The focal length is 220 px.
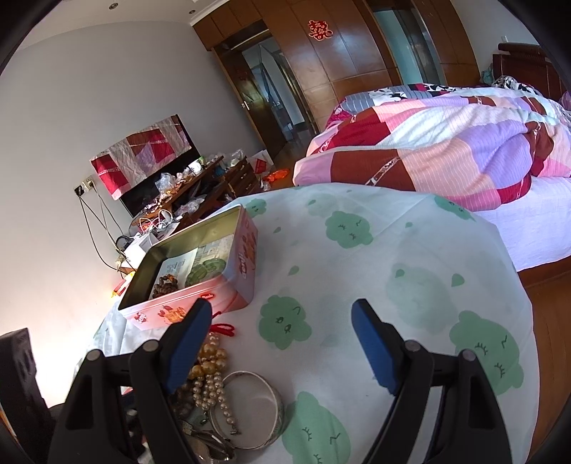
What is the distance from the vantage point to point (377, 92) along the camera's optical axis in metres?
1.255

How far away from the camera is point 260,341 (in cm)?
17.5

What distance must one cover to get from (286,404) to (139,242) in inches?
47.35

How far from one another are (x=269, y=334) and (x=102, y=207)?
1.604m

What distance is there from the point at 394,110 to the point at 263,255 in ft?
2.188

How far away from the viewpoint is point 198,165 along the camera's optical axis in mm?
1489

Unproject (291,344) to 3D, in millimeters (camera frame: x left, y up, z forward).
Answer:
(-10, -79, 159)

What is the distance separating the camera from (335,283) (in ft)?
0.609

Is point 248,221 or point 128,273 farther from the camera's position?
point 128,273

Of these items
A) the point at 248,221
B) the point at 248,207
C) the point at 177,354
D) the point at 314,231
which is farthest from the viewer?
the point at 248,207

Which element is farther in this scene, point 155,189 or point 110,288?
point 155,189

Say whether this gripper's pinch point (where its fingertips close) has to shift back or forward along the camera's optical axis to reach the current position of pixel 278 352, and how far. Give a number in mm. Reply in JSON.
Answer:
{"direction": "forward", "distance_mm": 30}

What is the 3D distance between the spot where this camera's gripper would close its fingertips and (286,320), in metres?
0.060

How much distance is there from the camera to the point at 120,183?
3.777 ft

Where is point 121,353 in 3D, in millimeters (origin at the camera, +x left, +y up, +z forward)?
(229, -160, 229)

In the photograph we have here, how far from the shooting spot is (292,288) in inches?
8.12

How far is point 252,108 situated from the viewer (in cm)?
284.4

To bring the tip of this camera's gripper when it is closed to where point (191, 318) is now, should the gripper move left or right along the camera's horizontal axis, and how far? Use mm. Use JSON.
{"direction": "left", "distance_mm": 41}

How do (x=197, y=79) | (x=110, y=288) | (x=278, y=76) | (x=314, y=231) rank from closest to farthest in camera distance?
1. (x=314, y=231)
2. (x=110, y=288)
3. (x=197, y=79)
4. (x=278, y=76)

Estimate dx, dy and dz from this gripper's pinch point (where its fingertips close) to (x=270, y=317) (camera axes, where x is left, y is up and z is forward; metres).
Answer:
(0.008, -0.030, 0.063)

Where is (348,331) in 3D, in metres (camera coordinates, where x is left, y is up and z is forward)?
(-0.051, -0.064, 0.145)

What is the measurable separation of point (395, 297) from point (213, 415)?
171 millimetres

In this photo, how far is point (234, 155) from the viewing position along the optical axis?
1854 mm

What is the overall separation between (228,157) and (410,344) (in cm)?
201.4

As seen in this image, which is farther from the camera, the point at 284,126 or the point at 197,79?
the point at 284,126

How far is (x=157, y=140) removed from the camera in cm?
143.6

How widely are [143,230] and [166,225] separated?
0.770ft
